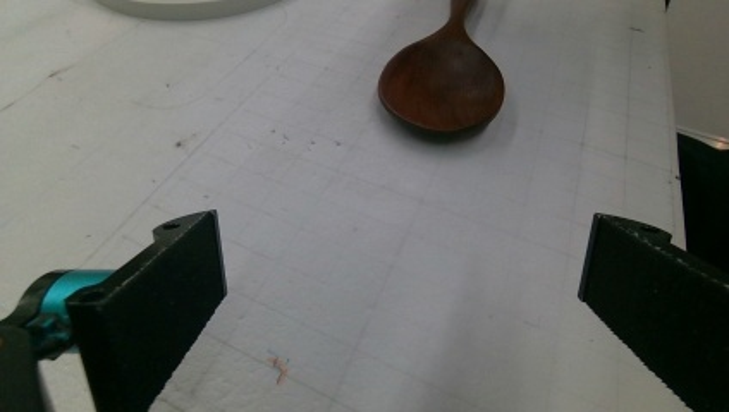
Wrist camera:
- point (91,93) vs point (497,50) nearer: point (91,93)
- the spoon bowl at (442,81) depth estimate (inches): 8.9
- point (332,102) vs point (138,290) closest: point (138,290)
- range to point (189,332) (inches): 3.1
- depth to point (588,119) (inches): 9.0
